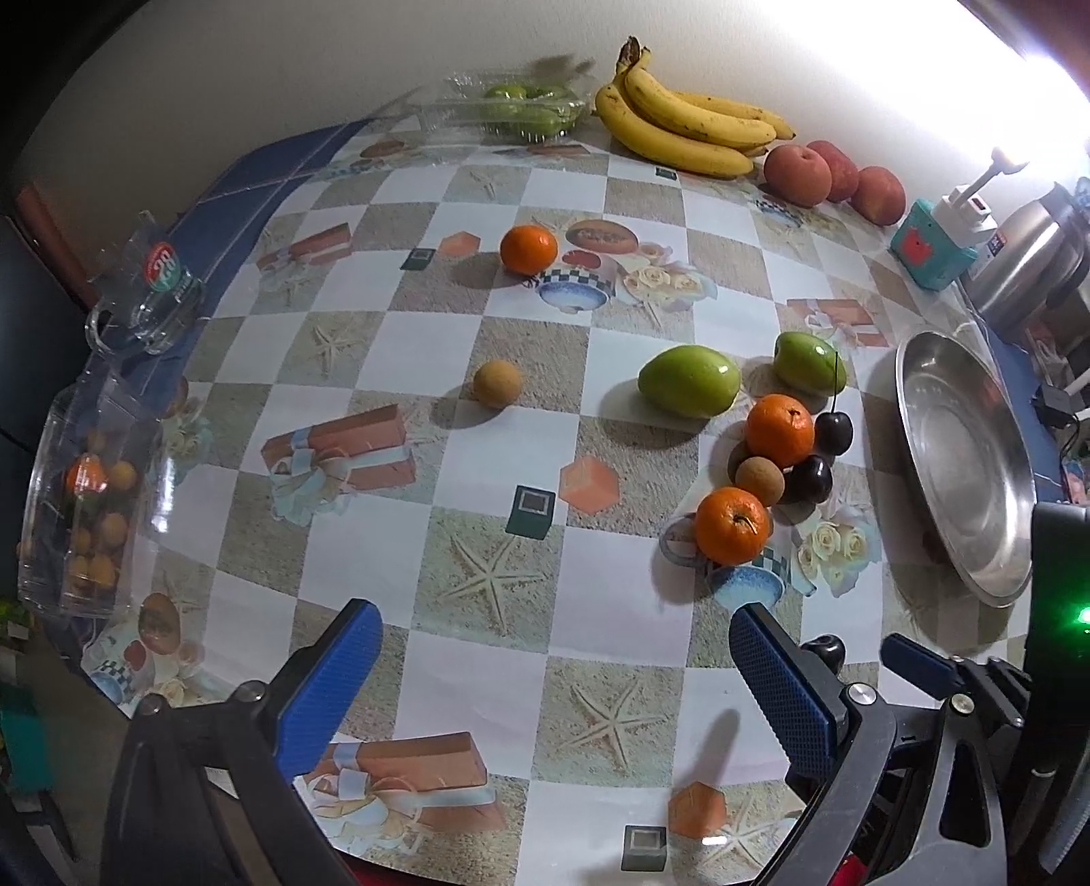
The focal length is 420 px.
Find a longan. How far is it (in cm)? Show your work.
Position in the image: (496, 384)
Edge pixels: (473, 373), (520, 394)
Size in pixels = √((520 − 473)² + (394 − 373)²) = 51 px
Physical size ≈ 2.6 cm
Distance = focal length × physical size ÷ size in pixels = 420 × 2.6 ÷ 51 = 21.4 cm
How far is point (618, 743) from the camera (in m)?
0.163
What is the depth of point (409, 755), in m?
0.155
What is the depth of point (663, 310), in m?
0.245
